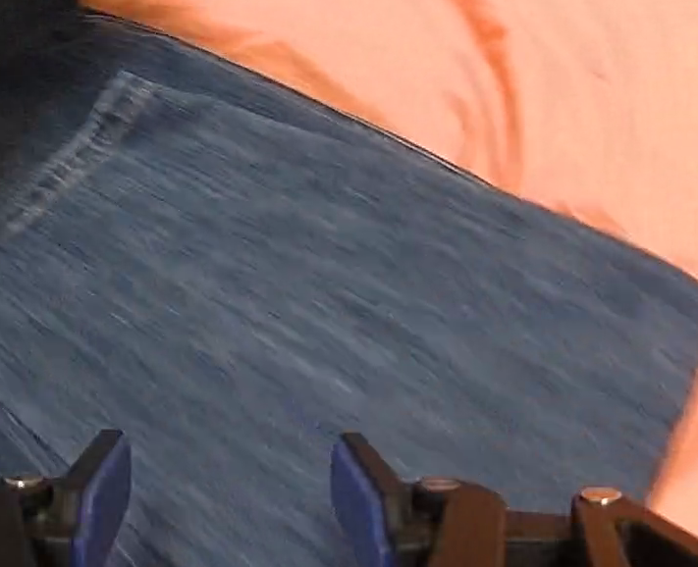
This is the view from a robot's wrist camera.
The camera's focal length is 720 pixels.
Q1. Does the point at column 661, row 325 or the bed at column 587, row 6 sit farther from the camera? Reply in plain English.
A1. As for the point at column 661, row 325 and the bed at column 587, row 6, the farther away is the bed at column 587, row 6.

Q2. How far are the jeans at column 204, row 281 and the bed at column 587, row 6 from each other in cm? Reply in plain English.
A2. As the crow flies, the jeans at column 204, row 281 to the bed at column 587, row 6 is 26.3 centimeters.

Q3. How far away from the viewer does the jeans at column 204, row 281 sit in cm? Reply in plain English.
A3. As far as I can tell, the jeans at column 204, row 281 are 26.2 centimeters from the camera.

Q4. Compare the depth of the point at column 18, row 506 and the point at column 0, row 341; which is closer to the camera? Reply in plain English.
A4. Between the point at column 18, row 506 and the point at column 0, row 341, the one that comes first in depth is the point at column 18, row 506.

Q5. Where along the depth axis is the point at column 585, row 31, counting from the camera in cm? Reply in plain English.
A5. The z-distance from the camera to the point at column 585, row 31 is 35.4 centimeters.

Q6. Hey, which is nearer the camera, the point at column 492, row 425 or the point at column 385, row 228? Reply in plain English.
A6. The point at column 492, row 425 and the point at column 385, row 228 differ in depth, and the closer of them is the point at column 492, row 425.

